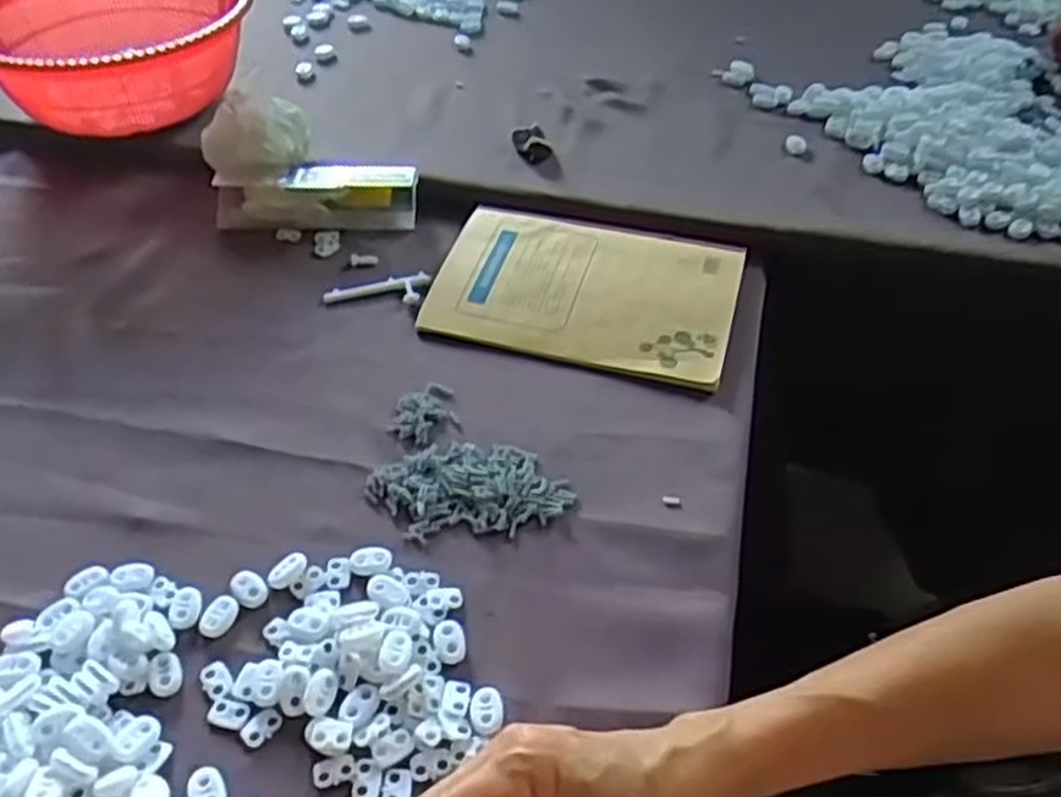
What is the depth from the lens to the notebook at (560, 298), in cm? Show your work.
Edges: (442, 264), (733, 324)
Real span across the line of sight ≈ 21.1 cm
Apparent span = √((733 - 442)² + (324 - 264)²) = 297 px
Focal length ≈ 900 px
Depth = focal length × real span / apparent span = 900 × 21.1 / 297 = 63.9 cm
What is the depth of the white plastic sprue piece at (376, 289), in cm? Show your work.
Edges: (321, 299), (432, 279)
Real span across the line of sight ≈ 8.0 cm
Apparent span = √((432 - 321)² + (299 - 279)²) = 113 px
Depth = focal length × real span / apparent span = 900 × 8.0 / 113 = 63.7 cm
